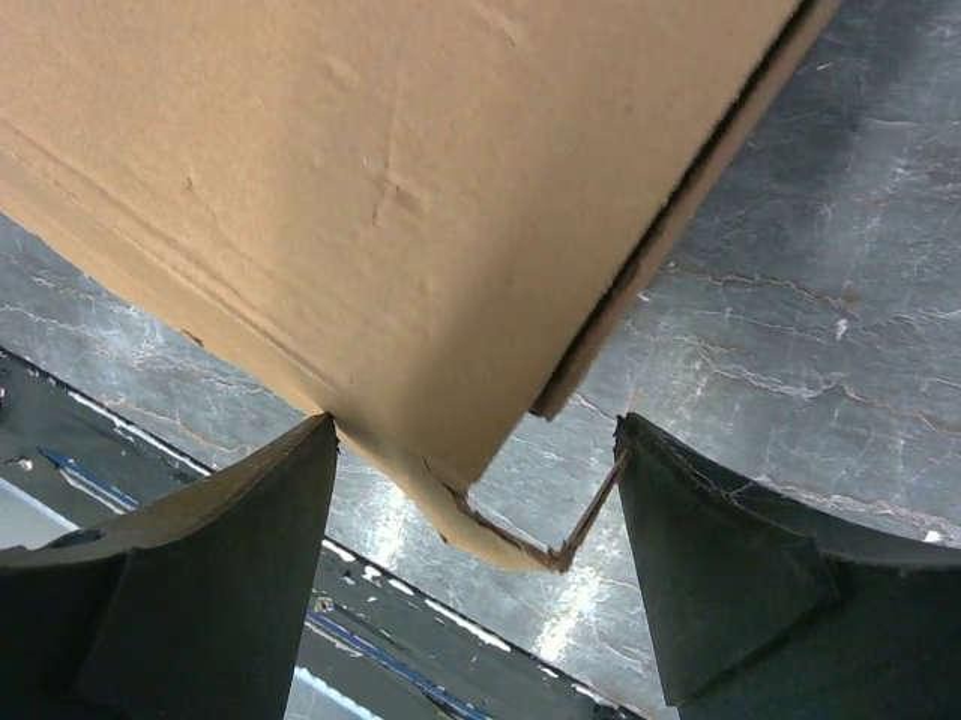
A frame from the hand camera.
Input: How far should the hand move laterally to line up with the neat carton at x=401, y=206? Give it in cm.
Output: Left: 1.4 centimeters.
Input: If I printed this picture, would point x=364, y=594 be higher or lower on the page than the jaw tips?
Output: Lower.
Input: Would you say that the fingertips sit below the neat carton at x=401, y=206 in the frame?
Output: Yes.
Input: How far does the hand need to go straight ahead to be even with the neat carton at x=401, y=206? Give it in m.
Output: About 0.016 meters.
